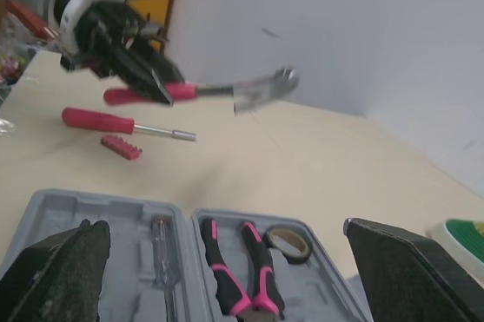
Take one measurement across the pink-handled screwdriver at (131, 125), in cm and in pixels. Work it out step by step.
True size ≈ 16.9 cm
Edges: (61, 115), (195, 135)
Size in pixels = √((195 − 61)² + (135 − 115)²) = 135 px
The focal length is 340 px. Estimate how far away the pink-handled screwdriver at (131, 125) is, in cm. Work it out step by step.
Distance = focal length × true size / size in pixels = 340 × 16.9 / 135 = 42.6 cm
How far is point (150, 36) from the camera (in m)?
0.306
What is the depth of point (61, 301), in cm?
6.5
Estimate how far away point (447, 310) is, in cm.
6.0
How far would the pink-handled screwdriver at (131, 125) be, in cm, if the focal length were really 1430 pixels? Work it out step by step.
Distance = focal length × true size / size in pixels = 1430 × 16.9 / 135 = 179.0 cm
